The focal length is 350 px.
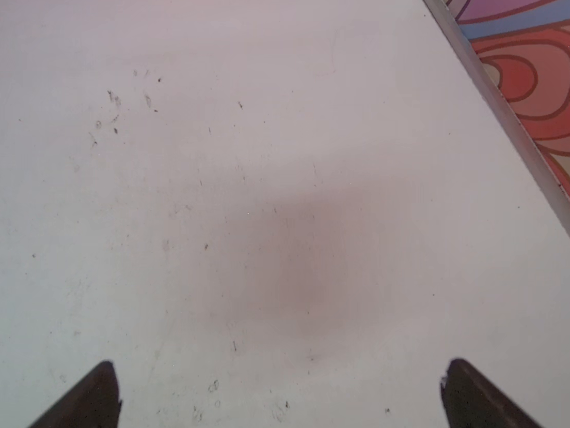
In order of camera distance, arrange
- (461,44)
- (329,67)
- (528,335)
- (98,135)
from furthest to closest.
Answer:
1. (461,44)
2. (329,67)
3. (98,135)
4. (528,335)

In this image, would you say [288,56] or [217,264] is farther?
[288,56]

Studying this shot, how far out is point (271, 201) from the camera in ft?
0.802

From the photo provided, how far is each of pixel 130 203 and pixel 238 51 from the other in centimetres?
15.4

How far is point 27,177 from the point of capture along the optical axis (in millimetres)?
238

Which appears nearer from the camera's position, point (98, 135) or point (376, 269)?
point (376, 269)

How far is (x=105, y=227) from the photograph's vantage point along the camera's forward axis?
229mm

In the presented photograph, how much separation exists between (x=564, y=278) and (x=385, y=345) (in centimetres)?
13.0

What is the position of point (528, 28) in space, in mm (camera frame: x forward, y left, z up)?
(313, -224, 161)

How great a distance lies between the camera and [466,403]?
0.089 m

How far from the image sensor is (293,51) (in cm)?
29.9

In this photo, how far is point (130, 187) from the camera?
24.0 cm

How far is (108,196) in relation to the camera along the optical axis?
0.237 metres

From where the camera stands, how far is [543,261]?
242mm

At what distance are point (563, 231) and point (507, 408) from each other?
0.754ft

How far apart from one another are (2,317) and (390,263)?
0.779 feet

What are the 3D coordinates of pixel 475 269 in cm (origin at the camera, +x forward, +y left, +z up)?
(23.7, -12.5, -3.3)

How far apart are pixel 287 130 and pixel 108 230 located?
5.64 inches

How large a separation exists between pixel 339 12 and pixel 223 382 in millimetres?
308

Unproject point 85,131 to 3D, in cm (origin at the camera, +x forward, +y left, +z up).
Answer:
(25.5, 15.1, 5.9)

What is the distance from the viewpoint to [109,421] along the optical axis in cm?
9.2

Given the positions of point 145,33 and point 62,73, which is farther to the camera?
point 145,33

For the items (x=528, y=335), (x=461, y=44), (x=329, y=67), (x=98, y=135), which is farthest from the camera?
(x=461, y=44)
